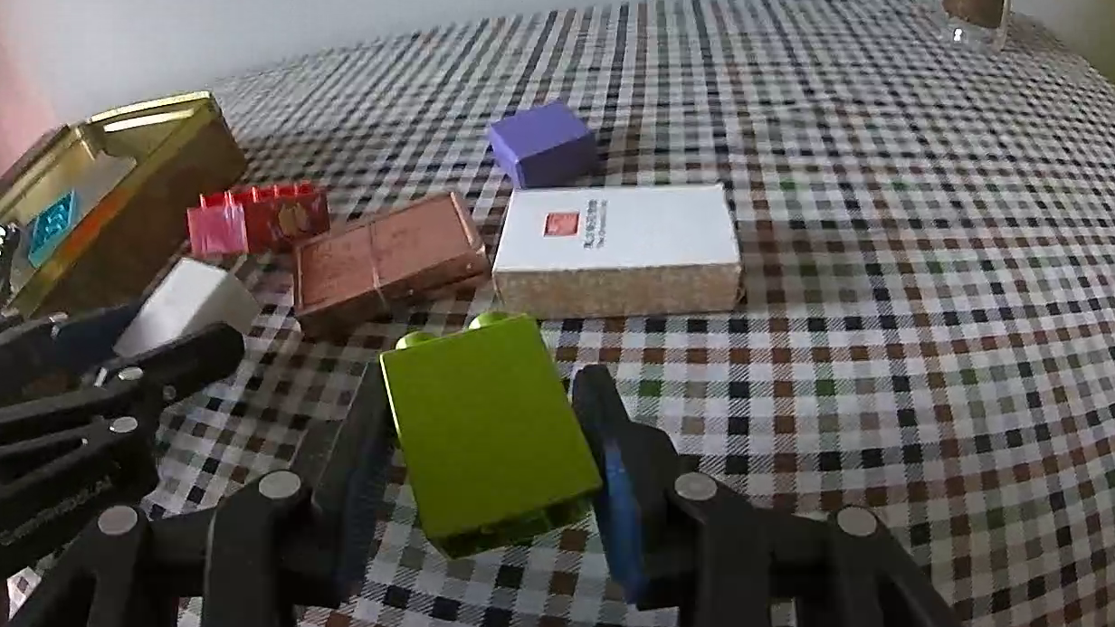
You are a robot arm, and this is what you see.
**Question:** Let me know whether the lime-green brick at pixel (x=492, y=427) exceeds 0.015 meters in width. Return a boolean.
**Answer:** true

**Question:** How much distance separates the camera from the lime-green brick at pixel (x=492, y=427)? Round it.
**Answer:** Looks like 9 centimeters.

